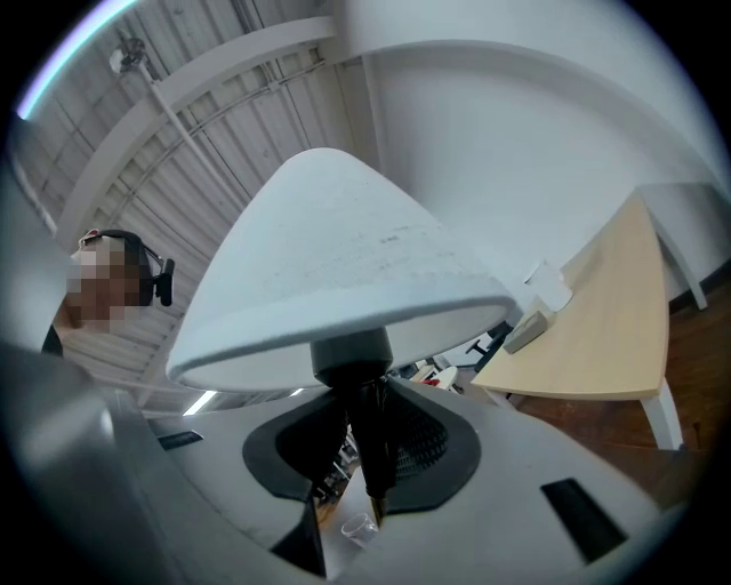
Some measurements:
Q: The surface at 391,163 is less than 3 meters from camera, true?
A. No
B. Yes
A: B
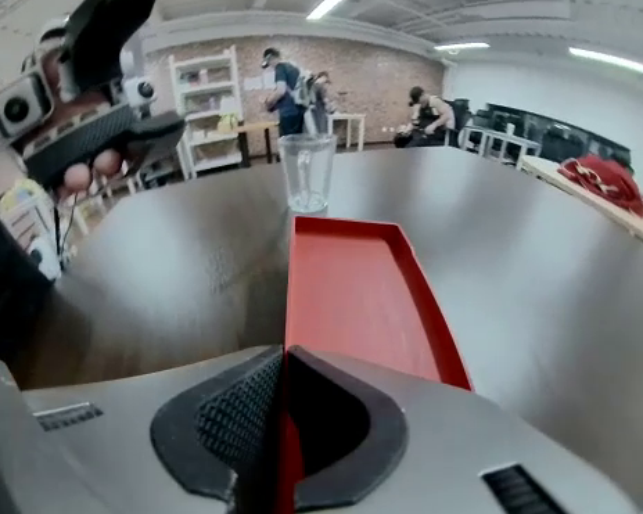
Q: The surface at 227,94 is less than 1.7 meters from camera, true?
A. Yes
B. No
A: B
